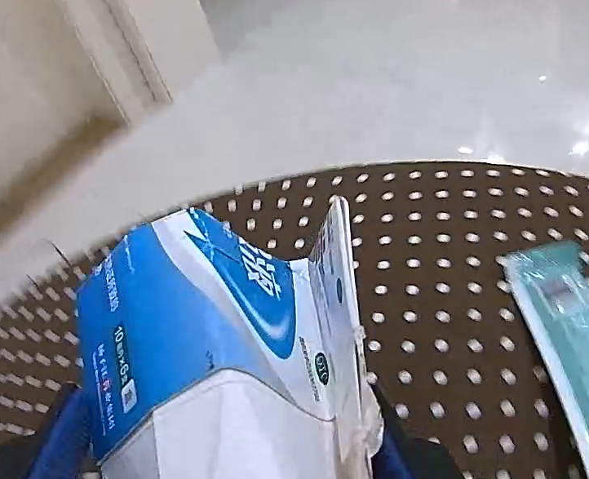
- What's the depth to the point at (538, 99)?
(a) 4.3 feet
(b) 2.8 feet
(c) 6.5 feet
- a
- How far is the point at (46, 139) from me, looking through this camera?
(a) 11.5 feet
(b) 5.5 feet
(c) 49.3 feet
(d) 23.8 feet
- b
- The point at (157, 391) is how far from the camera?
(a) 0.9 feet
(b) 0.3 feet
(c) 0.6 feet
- b
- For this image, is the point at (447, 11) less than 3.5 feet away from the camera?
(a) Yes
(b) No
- b
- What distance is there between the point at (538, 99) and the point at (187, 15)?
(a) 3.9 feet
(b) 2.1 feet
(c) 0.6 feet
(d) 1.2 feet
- a
